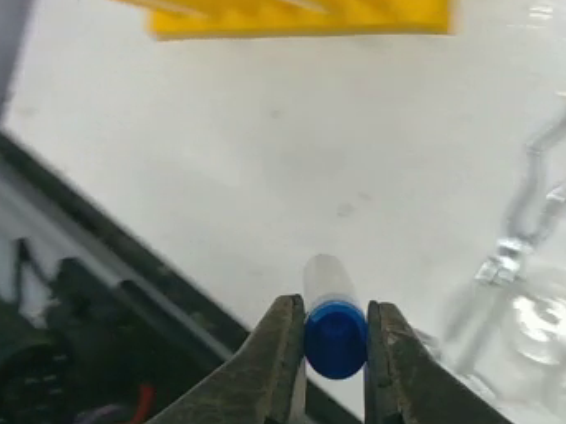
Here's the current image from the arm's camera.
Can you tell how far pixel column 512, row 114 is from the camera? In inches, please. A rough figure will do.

15 inches

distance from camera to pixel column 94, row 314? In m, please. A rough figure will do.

0.57 metres

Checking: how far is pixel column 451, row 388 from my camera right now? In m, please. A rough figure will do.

0.09 metres

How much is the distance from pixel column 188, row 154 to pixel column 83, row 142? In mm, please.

122 millimetres

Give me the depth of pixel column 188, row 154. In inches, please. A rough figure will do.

21 inches

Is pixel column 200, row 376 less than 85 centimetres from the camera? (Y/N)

Y

